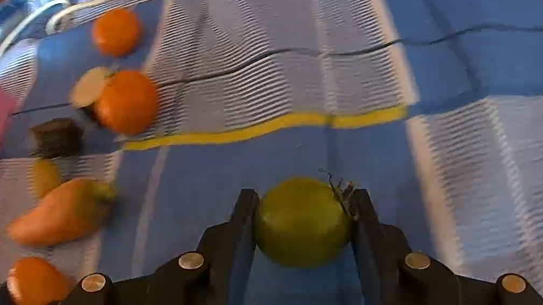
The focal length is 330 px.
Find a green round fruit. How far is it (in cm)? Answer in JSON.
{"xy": [302, 229], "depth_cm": 9.6}
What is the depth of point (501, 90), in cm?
14.4
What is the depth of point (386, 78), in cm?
16.5
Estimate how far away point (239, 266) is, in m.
0.083
